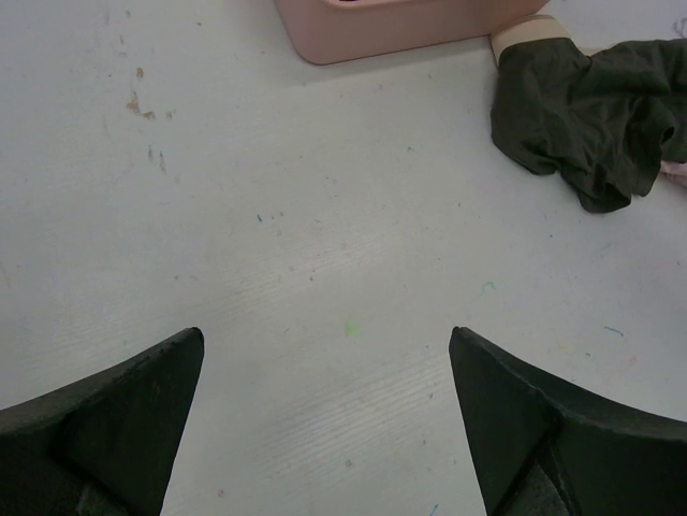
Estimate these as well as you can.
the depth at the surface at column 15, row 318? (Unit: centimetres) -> Maybe 27.2 cm.
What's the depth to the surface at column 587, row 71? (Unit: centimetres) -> Roughly 44.5 cm from the viewpoint.
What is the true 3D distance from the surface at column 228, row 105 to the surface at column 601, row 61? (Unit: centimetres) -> Estimated: 40.0 cm.
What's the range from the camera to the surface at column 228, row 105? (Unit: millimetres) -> Somewhere near 350 mm.
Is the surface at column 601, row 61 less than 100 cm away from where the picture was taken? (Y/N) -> Y
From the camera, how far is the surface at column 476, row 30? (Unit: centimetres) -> It's about 43.7 cm away.
